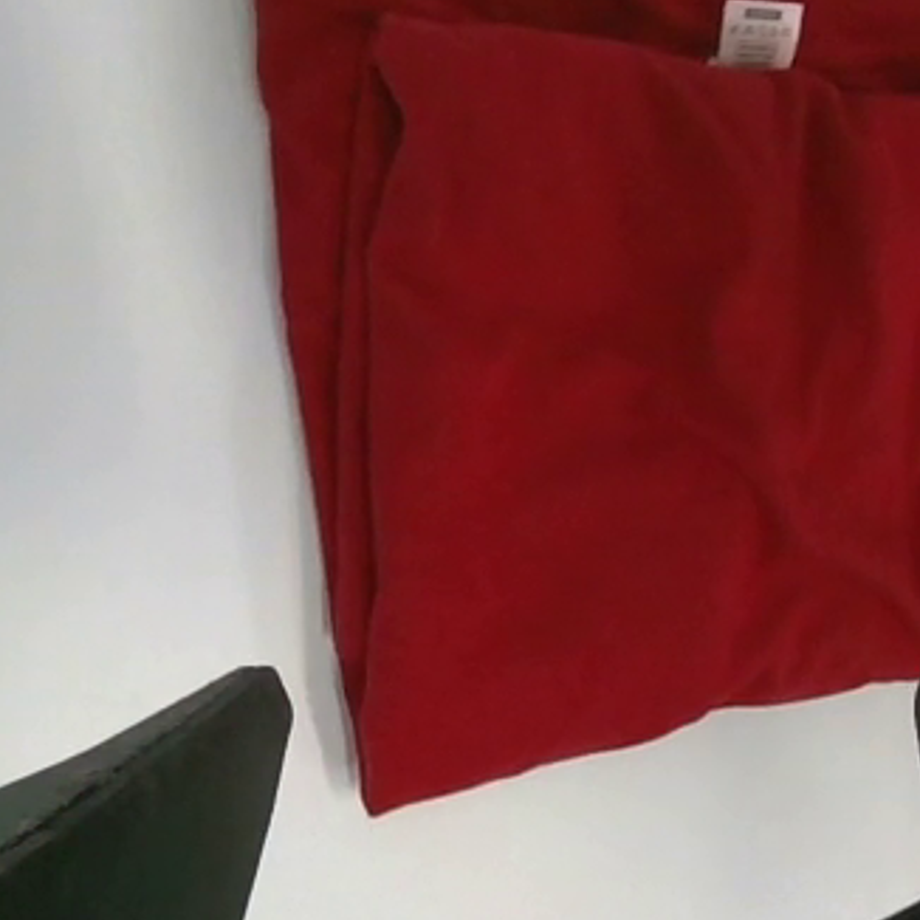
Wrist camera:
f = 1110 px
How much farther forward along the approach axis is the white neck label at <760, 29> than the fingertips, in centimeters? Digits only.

23.9

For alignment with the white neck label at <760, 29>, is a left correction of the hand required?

Nope

